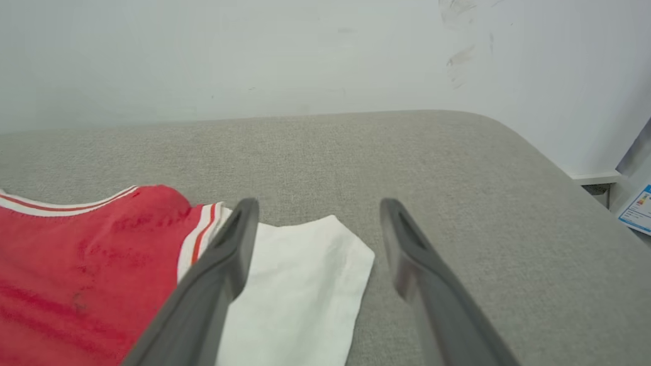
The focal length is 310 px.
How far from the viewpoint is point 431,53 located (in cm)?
53.5

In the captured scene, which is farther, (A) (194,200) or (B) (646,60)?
(B) (646,60)

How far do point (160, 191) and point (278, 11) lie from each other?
35.9 centimetres

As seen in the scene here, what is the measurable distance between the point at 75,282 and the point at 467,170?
0.335 metres

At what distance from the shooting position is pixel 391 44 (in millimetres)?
517

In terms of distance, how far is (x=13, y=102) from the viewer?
1.591ft

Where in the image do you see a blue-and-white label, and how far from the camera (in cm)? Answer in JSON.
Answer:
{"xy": [650, 207], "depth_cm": 67.4}

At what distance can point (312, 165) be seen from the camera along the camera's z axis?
0.303 m

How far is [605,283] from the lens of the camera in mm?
216

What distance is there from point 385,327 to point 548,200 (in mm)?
211

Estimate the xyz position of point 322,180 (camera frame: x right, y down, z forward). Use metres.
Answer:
(-0.002, -0.003, 0.285)

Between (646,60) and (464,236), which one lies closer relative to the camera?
(464,236)

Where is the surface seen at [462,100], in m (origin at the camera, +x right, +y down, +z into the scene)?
(0.262, -0.158, 0.596)

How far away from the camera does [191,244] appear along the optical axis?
0.211 metres

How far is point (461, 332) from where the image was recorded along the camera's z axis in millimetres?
65

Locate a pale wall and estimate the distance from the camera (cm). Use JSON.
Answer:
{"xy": [166, 42], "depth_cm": 47.0}

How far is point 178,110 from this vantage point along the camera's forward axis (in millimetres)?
535

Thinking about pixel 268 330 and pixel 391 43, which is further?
pixel 391 43

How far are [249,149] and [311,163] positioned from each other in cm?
7.1
